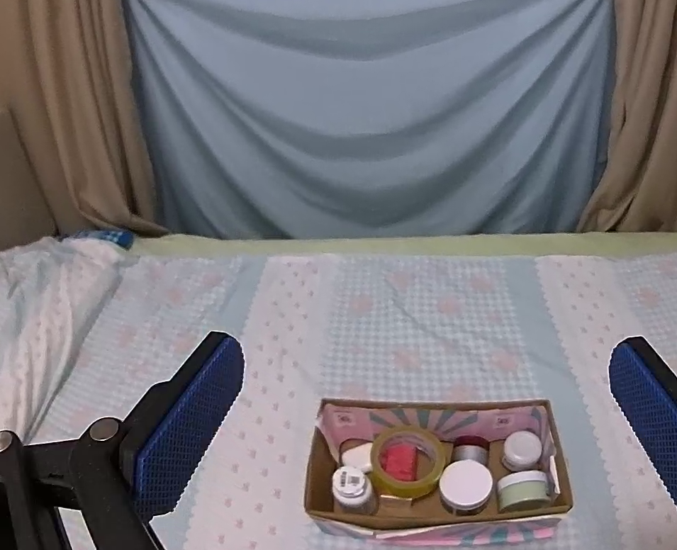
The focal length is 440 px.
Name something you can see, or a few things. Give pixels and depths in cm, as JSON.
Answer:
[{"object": "yellow tape roll", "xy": [409, 463], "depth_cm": 54.3}, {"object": "green jar", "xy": [522, 491], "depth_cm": 46.6}, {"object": "blue cloth", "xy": [372, 99], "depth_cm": 95.2}, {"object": "small cardboard box", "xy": [319, 489], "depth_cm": 50.5}, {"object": "small white jar", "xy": [522, 449], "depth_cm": 52.2}, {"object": "white-lidded jar", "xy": [466, 484], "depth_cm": 49.7}]

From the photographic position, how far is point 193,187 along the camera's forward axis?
1.172 m

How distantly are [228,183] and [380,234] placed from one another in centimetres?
44.0

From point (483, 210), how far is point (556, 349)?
1.633 feet

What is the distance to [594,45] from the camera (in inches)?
30.70

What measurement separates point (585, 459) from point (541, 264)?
46.1cm

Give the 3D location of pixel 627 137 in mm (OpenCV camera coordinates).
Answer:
(632, -297, 776)

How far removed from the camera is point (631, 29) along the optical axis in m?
0.653

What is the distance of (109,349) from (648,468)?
981 mm

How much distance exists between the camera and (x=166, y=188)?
1.202 meters

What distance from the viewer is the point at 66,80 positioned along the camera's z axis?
86.6cm

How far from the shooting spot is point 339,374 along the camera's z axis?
726 millimetres

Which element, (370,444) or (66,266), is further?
(66,266)

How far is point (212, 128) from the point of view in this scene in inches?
41.50

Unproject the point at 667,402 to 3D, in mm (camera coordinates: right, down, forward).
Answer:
(65, 29, 68)

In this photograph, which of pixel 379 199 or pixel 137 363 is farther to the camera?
pixel 379 199

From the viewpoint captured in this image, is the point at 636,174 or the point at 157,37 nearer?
the point at 636,174

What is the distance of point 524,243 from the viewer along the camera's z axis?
93.9cm
